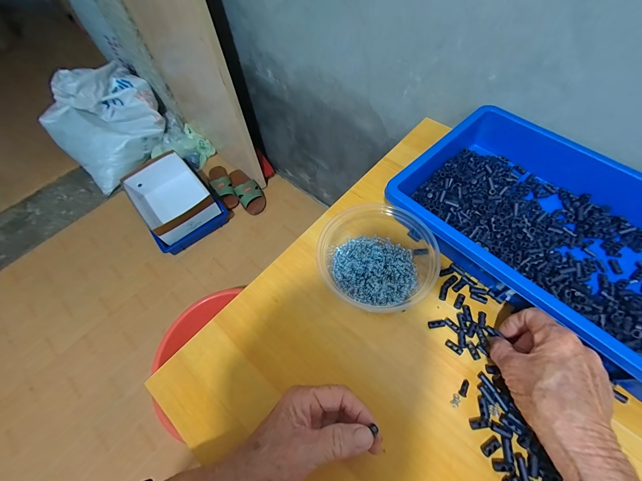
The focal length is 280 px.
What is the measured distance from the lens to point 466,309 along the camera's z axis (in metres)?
0.34

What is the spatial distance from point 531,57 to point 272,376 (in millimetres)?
512

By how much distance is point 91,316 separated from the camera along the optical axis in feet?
2.82

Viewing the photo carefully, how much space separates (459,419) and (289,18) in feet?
2.39

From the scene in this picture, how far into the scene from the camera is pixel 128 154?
111.1 centimetres

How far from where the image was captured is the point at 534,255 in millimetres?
355

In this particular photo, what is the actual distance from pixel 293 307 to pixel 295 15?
57.4cm

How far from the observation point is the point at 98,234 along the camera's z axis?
103.3cm

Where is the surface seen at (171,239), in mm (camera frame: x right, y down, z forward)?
(-497, -4, 949)

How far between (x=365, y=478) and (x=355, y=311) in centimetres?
16.0

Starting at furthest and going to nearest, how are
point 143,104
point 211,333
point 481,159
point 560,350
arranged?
1. point 143,104
2. point 481,159
3. point 211,333
4. point 560,350

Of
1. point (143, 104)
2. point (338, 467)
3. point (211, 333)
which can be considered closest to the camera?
point (338, 467)

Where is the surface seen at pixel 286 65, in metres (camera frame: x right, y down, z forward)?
(-0.084, -0.419, 0.681)

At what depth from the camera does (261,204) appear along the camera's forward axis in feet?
3.45

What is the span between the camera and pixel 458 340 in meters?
0.32

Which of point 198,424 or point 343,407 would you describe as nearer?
point 343,407

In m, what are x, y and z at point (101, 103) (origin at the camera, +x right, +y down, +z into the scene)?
(-0.800, -0.499, 1.041)

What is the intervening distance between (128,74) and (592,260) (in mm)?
1531

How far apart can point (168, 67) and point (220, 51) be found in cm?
50.0

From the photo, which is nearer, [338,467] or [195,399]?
[338,467]

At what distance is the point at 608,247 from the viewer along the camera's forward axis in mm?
370

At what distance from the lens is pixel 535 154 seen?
0.43 meters

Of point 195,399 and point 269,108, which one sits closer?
point 195,399
